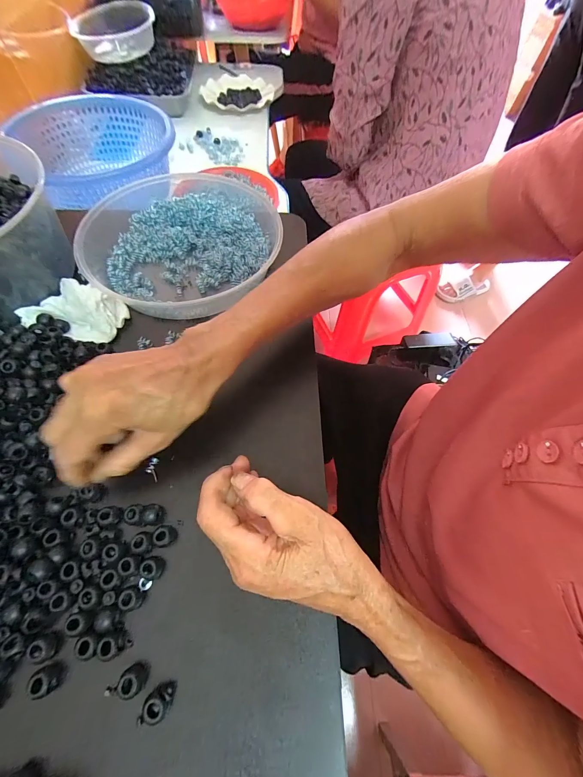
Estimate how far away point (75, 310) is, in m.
0.303
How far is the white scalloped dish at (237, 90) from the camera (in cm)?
80.1
